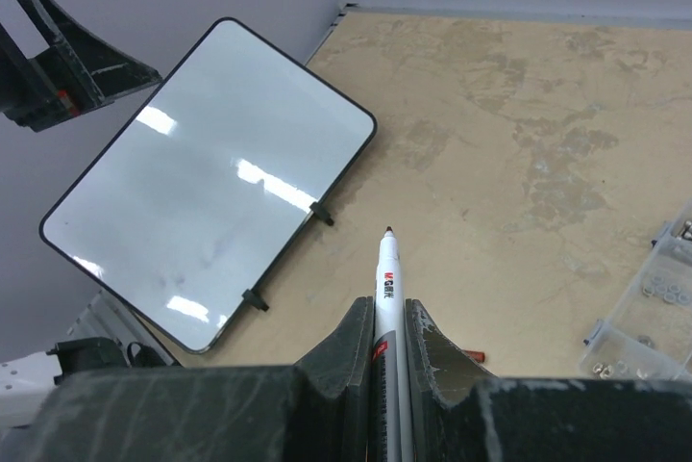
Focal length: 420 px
will need to grip the whiteboard, how wide is it
Tell me briefly.
=> The whiteboard measures 292 mm across.
Depth comparison between the marker and the whiteboard: which is farther? Tell me briefly.
=> Looking at the marker and the whiteboard, the one further back is the whiteboard.
How long would the whiteboard be if I held it up to a ruler? Tell me briefly.
=> From one end to the other, the whiteboard is roughly 414 mm.
